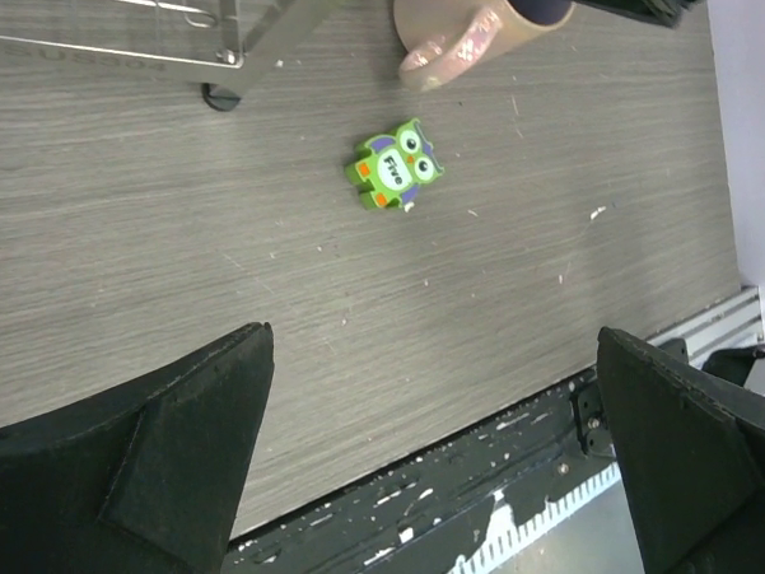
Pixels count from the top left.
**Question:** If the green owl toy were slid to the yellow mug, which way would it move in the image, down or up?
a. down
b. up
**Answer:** b.

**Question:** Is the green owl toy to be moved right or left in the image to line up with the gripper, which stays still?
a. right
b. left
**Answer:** a.

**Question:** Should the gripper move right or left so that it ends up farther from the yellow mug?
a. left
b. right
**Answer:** a.

